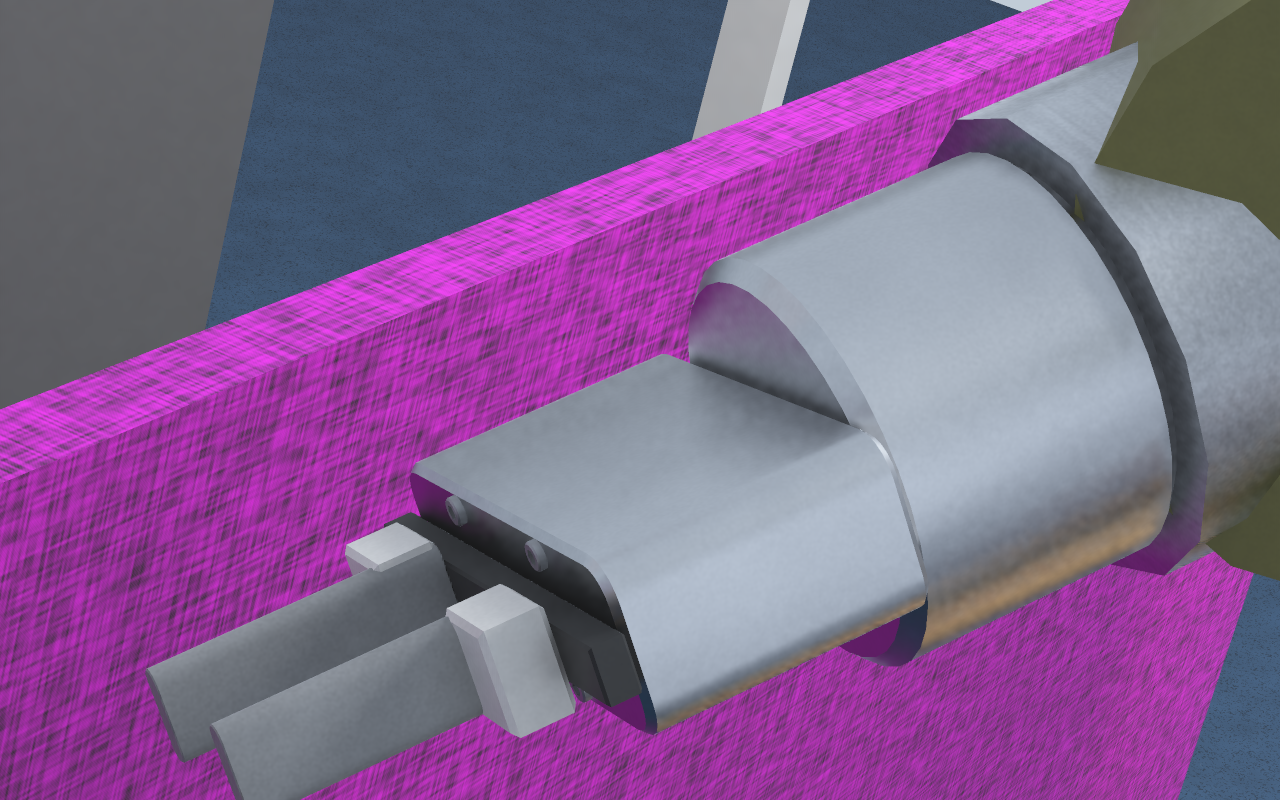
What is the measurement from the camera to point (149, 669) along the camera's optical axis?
559 millimetres

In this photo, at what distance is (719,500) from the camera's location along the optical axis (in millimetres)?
533

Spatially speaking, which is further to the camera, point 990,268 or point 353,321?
point 353,321

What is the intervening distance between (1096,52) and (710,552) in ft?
2.222

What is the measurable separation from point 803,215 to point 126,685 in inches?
12.33

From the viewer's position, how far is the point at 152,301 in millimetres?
2328

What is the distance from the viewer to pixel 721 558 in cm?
52.9

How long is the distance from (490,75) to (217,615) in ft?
13.151

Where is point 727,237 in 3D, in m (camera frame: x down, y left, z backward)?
(-0.042, -0.023, -0.941)

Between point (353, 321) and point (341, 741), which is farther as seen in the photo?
point (353, 321)

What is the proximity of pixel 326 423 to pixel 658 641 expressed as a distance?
0.254m

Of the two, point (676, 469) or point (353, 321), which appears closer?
point (676, 469)

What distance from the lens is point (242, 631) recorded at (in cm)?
56.3

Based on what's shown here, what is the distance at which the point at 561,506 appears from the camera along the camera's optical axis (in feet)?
1.806

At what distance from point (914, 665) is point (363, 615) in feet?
2.328

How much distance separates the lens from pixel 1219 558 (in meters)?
1.662

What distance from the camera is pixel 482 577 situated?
0.562 metres

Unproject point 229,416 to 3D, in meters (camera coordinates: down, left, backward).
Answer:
(0.003, 0.083, -0.729)

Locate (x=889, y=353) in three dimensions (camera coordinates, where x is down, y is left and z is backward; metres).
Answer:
(-0.007, -0.038, -0.550)

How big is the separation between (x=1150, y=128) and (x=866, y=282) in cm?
5.1

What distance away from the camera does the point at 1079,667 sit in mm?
1492
